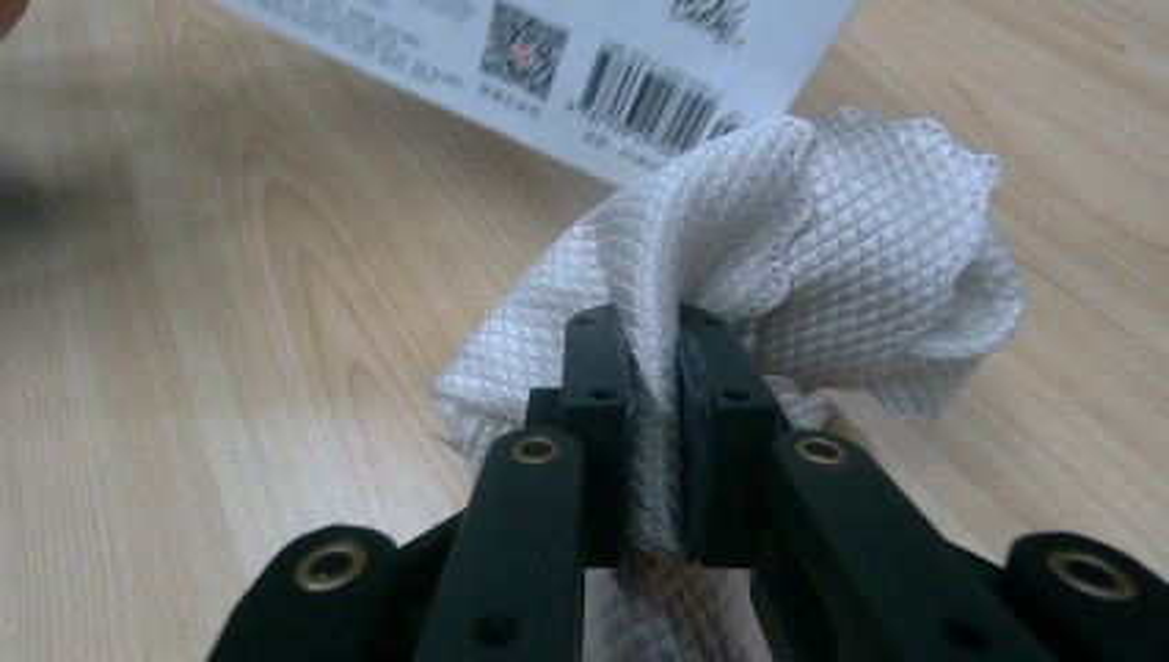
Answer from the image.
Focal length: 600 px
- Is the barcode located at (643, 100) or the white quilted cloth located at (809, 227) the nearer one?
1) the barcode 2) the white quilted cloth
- 2)
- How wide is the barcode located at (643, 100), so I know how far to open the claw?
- 1.6 centimeters
